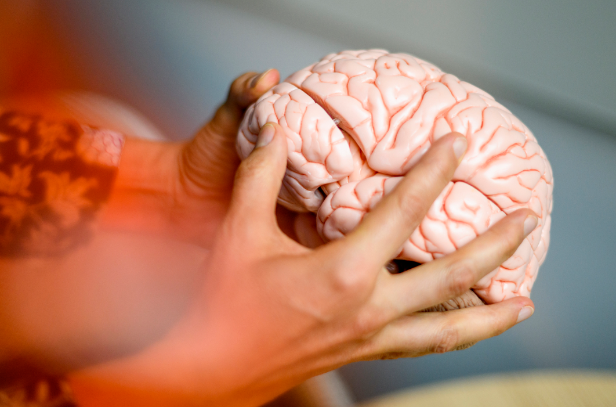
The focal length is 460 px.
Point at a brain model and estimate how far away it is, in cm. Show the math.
Location: (387, 141)
Endpoints: (264, 94), (547, 220)
Apparent size = sqrt((547 - 264)^2 + (220 - 94)^2) = 310 px
Real size ≈ 15.0 cm
Distance = focal length * real size / apparent size = 460 * 15.0 / 310 = 22.3 cm
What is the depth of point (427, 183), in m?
0.195
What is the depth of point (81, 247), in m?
0.306
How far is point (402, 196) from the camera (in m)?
0.195
